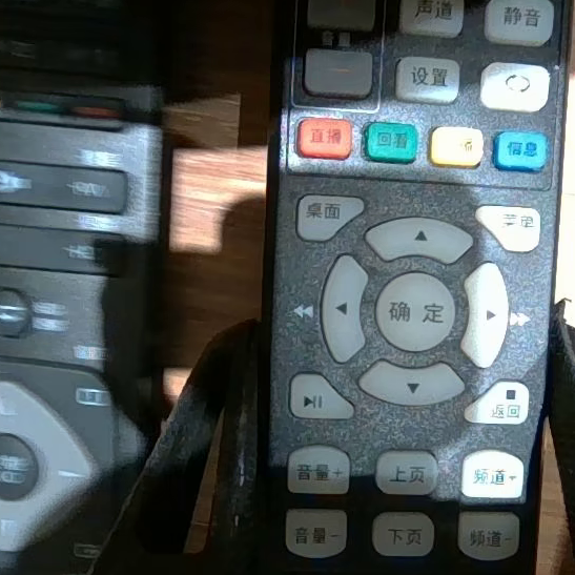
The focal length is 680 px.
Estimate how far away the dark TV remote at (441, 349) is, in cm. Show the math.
Actual span ≈ 3.6 cm
Endpoints: (270, 341), (546, 354)
Span in the image = sqrt((546 - 270)^2 + (354 - 341)^2) = 276 px
Depth = focal length * actual span / span in the image = 680 * 3.6 / 276 = 8.9 cm
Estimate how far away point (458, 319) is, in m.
0.088
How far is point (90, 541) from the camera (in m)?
0.125
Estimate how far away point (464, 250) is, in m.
0.088
